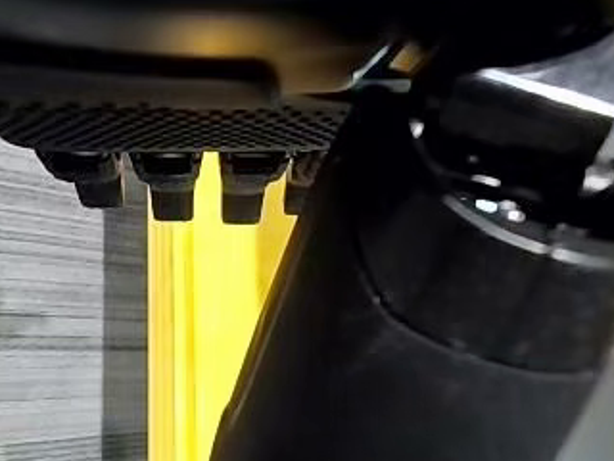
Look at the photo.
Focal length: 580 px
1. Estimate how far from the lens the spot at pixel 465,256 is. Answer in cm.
7.5 centimetres.
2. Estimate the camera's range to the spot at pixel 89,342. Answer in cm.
65.4 centimetres.
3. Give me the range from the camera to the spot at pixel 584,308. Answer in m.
0.078 metres.
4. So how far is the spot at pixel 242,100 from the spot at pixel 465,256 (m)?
0.034 metres.
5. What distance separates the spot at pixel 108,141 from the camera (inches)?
3.8 inches.
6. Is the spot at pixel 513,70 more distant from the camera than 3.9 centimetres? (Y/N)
Y.
